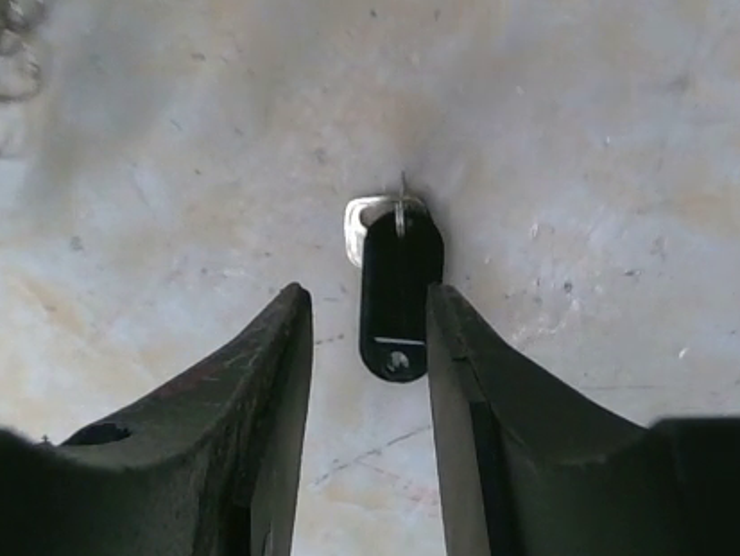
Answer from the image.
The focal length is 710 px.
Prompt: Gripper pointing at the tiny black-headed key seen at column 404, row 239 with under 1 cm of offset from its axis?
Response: no

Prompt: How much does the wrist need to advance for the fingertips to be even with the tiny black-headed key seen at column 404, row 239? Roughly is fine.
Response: ~0.03 m

